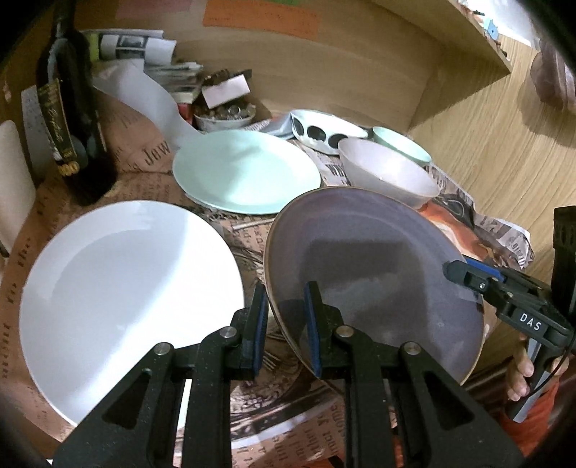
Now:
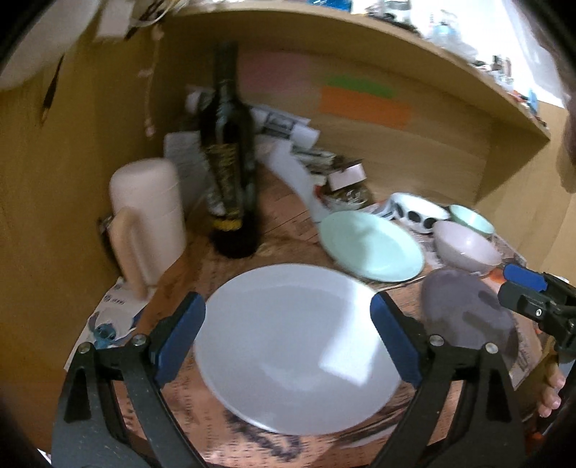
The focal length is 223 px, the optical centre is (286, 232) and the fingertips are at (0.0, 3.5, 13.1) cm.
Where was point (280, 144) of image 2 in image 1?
[131, 65]
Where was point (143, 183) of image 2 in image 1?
out of view
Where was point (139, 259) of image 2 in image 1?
out of view
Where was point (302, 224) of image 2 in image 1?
[154, 152]
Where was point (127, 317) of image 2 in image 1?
out of view
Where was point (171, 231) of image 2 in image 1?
[15, 189]
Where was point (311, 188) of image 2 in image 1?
[172, 108]
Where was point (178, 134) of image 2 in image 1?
out of view
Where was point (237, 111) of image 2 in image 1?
[67, 43]
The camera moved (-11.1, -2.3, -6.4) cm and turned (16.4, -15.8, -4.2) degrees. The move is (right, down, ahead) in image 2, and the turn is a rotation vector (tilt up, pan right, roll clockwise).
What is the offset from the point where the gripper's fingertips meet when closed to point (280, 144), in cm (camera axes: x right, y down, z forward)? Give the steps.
Match in image 1: (131, 65)
Lens distortion: too large to triangulate
Depth by eye: about 32.0 cm
Right of the camera: about -0.9 cm
Down from the camera: about -13.3 cm
Offset = (right, down, depth) - fingertips = (-0.9, -13.3, 32.0) - (0.0, 3.5, 13.1) = (-0.9, -16.8, 18.9) cm
Between the fingers? no
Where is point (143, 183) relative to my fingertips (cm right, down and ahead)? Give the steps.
Match in image 1: out of view, so can't triangulate
Depth by eye: about 17.6 cm
Right of the camera: about -13.6 cm
Down from the camera: about -4.6 cm
Offset = (right, down, depth) - fingertips = (-13.6, -4.6, 17.6) - (0.0, 3.5, 13.1) = (-13.6, -8.1, 4.5) cm
Between the fingers? no
